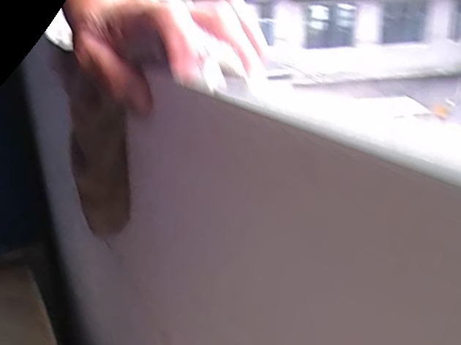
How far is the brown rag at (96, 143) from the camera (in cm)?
37.2
